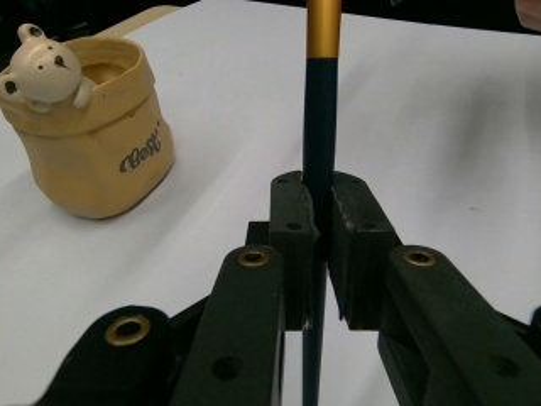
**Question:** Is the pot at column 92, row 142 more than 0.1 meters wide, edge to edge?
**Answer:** nope

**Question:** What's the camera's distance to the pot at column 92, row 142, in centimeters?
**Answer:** About 18.6 centimeters.

